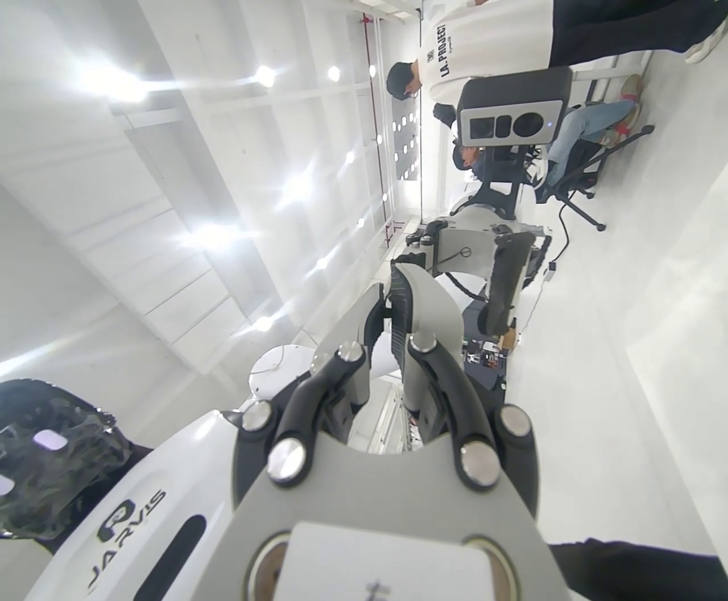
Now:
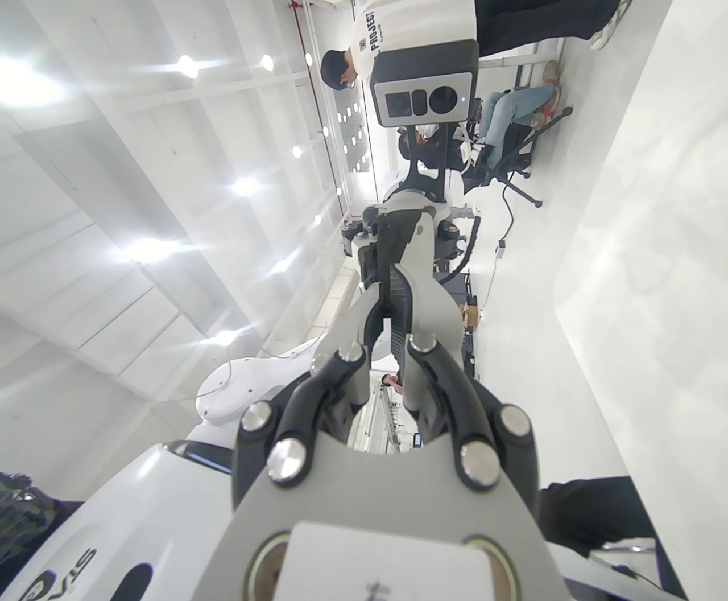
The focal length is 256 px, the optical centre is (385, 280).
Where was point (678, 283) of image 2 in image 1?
out of view
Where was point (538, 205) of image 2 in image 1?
[600, 228]
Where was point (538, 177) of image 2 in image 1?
[604, 198]
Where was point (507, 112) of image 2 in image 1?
[575, 128]
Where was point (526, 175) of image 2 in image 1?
[590, 195]
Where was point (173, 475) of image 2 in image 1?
[229, 440]
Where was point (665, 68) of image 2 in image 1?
out of view
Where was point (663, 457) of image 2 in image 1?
out of view
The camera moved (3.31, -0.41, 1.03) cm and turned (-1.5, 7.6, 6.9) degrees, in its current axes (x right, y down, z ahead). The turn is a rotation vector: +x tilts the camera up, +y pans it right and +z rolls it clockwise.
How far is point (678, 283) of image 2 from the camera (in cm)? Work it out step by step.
Same point in image 1: out of view, so can't triangulate
Depth ≈ 21.3 cm
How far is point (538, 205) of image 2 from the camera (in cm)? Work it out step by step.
Same point in image 1: (600, 228)
Lens distortion: small
Corrected for the turn = (600, 228) rotated by (1.5, -7.6, -6.9) degrees = (542, 205)
Parallax in x = 542 − 538 = 4 px, too small to triangulate
Depth ≈ 217.5 cm
